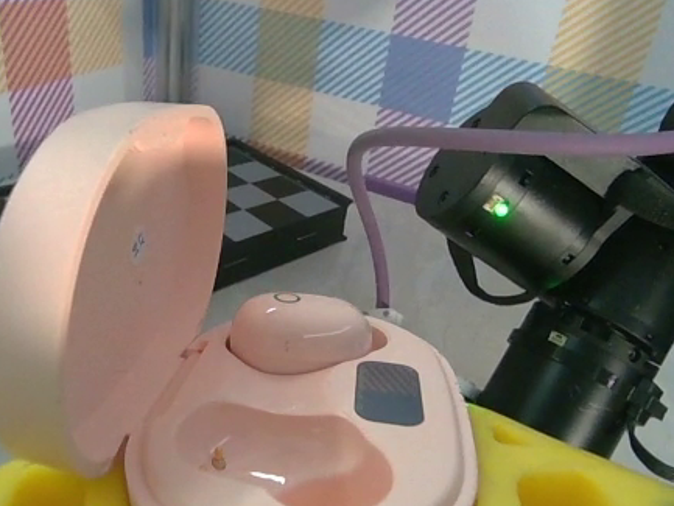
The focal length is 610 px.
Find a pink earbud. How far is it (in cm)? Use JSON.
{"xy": [284, 332], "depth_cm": 8.1}
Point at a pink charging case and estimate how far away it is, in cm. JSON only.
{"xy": [329, 477], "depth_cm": 6.4}
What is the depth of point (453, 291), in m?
0.529
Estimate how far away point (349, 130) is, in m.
0.775
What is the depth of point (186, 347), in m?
0.088
